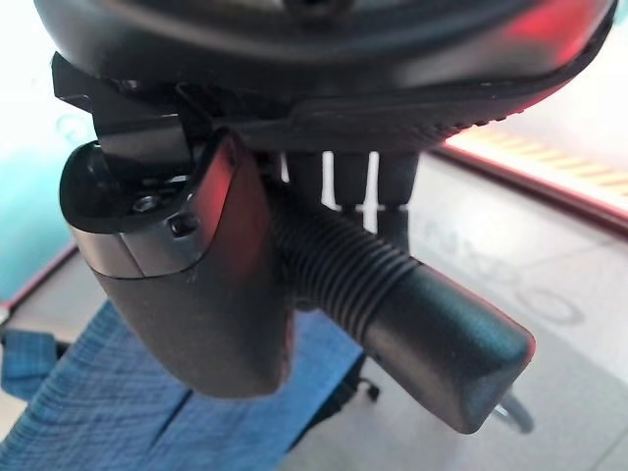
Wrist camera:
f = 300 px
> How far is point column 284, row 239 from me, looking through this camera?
86 millimeters
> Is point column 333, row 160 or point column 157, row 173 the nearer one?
point column 157, row 173
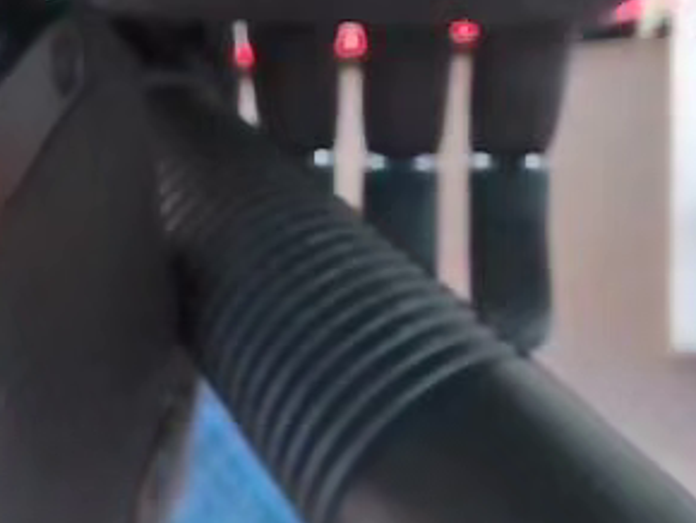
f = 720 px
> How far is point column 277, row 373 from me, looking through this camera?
72 millimeters
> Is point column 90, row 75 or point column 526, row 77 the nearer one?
point column 90, row 75
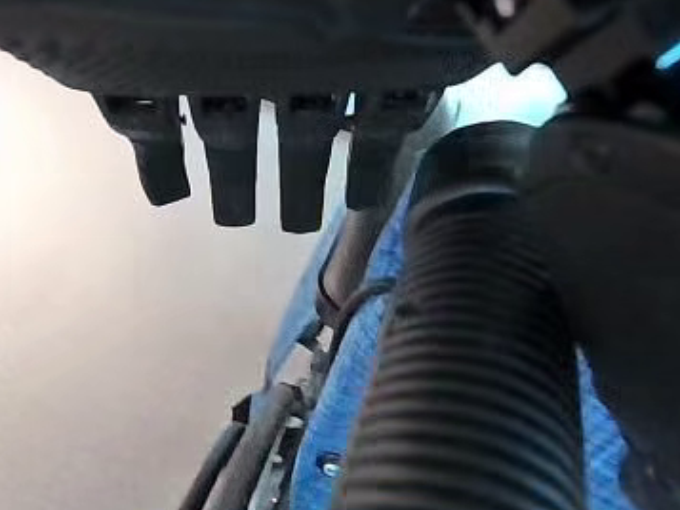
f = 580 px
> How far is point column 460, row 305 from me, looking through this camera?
63 millimeters
